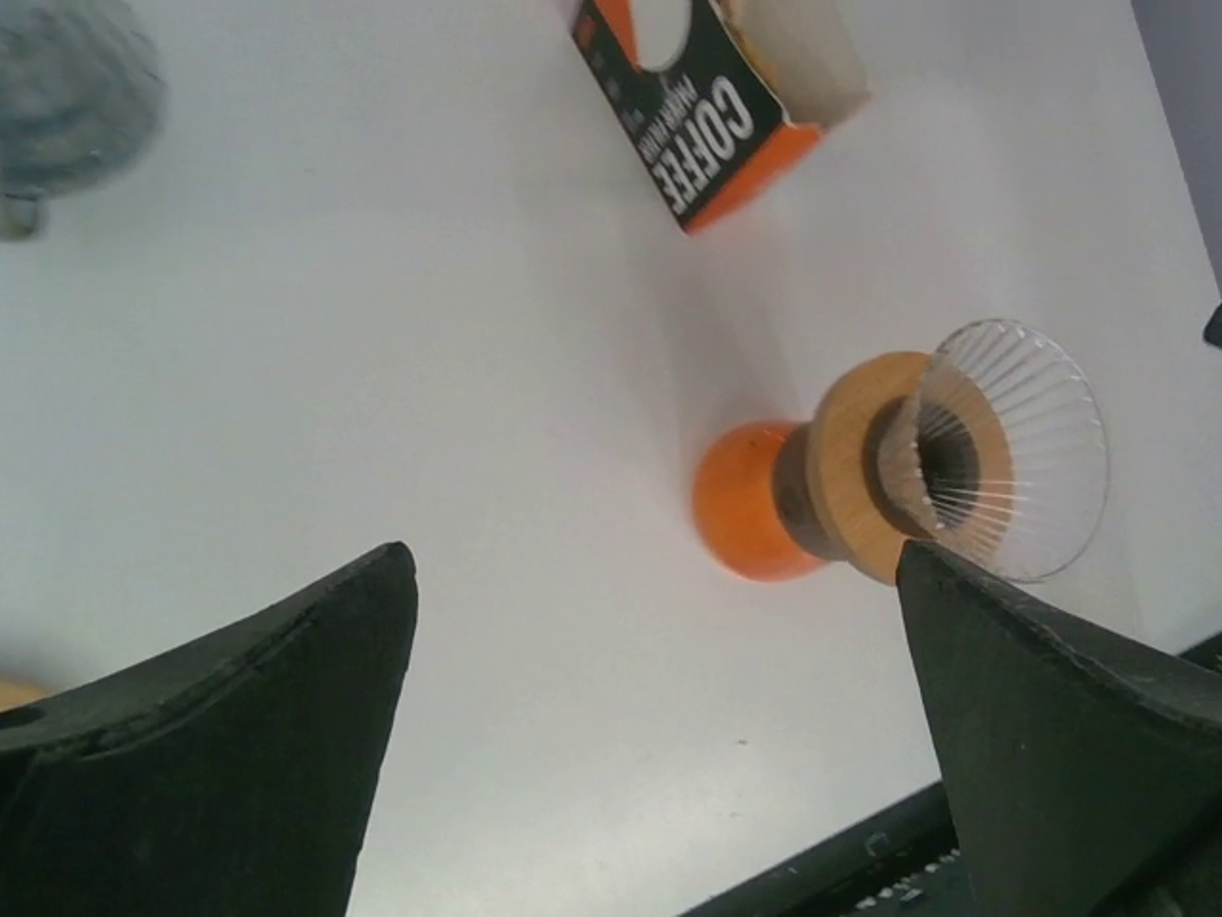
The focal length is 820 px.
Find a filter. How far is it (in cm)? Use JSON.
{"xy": [991, 453], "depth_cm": 35.0}
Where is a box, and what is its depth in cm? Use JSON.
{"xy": [726, 115], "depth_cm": 38.0}
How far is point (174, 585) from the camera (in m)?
0.354
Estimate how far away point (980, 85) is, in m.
0.584
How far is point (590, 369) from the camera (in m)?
0.442
